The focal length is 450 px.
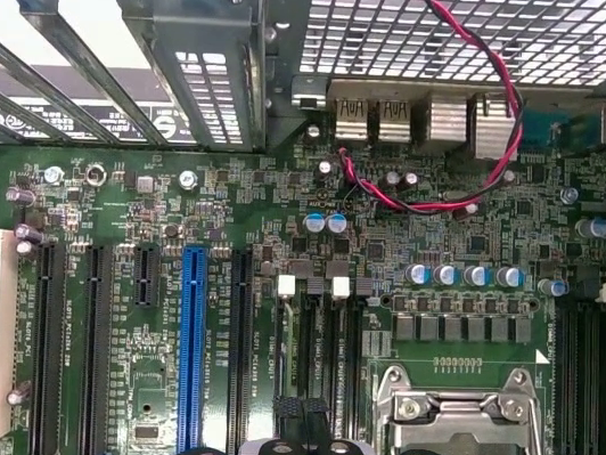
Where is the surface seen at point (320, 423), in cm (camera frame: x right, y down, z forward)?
(0.5, 5.9, 13.3)

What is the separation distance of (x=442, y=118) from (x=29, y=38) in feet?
0.461

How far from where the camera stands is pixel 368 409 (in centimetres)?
19.4

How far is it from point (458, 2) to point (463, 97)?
6.5 cm

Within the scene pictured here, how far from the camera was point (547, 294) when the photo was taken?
20.5cm

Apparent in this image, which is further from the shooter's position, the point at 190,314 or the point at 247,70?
the point at 190,314

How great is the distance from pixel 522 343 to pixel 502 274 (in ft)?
0.109

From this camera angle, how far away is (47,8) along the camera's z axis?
3.53 inches

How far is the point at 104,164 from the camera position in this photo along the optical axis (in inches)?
7.64

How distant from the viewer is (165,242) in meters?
0.194

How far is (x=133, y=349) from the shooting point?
189mm

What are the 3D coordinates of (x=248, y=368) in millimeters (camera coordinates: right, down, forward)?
(-23, 61, 191)

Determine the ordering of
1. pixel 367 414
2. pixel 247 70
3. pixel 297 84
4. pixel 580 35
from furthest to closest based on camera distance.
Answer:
pixel 367 414 → pixel 297 84 → pixel 580 35 → pixel 247 70

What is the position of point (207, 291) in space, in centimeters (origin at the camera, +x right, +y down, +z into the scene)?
(-4.1, 2.8, 19.3)

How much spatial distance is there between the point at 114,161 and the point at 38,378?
3.84 inches

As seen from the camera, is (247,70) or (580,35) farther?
(580,35)

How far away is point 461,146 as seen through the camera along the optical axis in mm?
185

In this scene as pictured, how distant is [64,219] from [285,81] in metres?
0.112

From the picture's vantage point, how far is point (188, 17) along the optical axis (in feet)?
0.296

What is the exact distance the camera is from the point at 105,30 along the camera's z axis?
3.88 inches

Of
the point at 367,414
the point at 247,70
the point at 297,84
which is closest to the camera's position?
the point at 247,70

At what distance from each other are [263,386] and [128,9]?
153 mm
